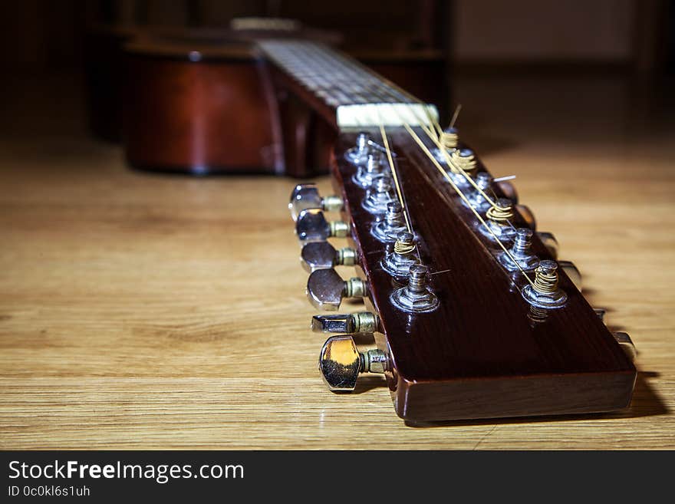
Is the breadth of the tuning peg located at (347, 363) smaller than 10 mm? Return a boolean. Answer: false
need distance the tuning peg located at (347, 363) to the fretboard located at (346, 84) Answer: 365 mm
